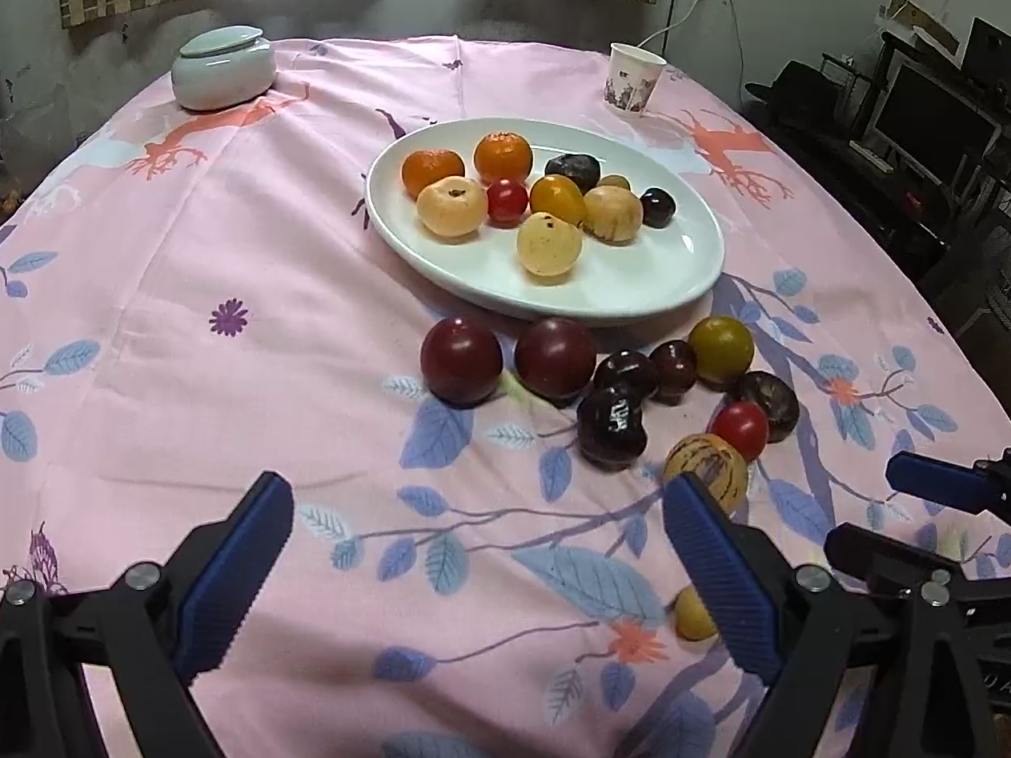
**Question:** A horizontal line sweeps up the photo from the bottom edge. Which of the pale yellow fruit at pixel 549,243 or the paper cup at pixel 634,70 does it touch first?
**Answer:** the pale yellow fruit

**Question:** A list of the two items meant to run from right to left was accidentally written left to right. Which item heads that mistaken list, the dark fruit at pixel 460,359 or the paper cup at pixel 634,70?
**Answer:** the dark fruit

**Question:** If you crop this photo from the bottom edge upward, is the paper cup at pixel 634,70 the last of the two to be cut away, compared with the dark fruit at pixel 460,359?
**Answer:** yes

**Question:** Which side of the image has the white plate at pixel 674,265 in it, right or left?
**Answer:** right

